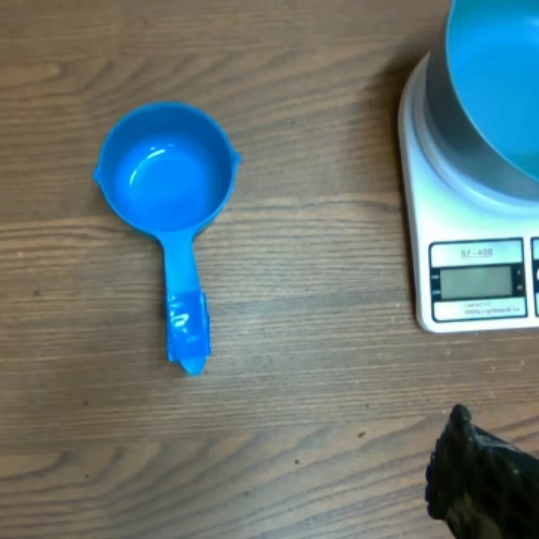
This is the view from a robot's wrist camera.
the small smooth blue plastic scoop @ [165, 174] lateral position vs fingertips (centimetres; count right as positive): -3.3
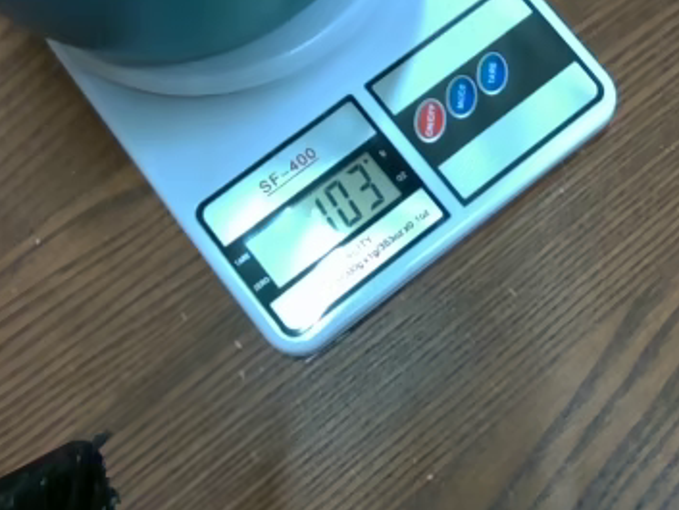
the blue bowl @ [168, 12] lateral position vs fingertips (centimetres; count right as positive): -6.3
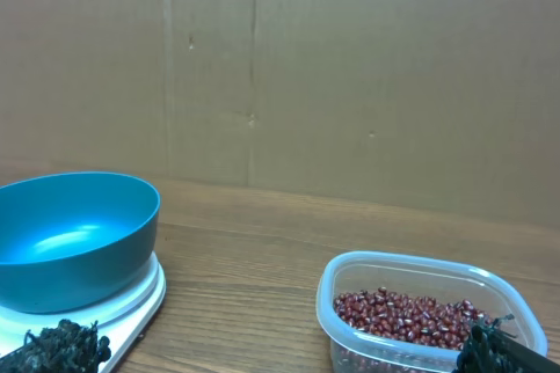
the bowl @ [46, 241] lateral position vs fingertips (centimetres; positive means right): -23.8
